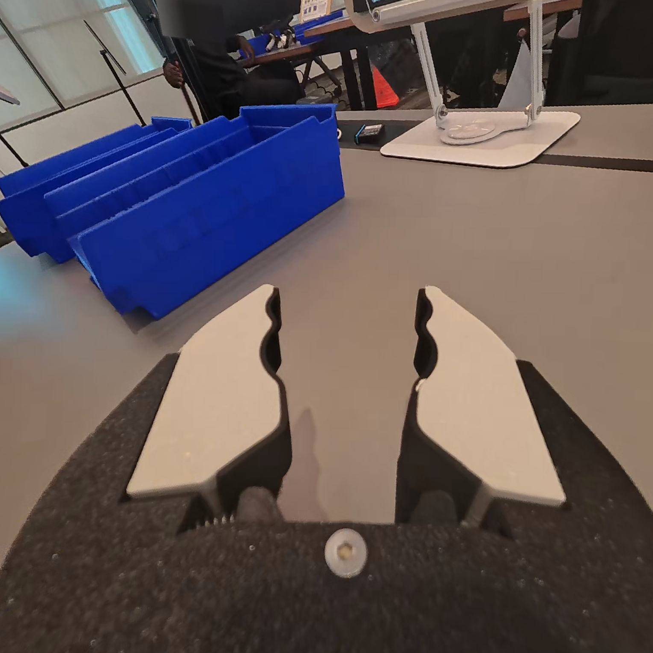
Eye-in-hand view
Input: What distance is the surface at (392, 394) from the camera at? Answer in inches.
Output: 8.4
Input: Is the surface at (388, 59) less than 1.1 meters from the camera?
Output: no
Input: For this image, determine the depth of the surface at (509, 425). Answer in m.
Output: 0.071
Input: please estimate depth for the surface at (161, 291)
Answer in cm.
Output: 33.5
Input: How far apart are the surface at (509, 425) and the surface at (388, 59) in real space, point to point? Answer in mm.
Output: 3123
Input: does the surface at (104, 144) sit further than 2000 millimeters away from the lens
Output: no
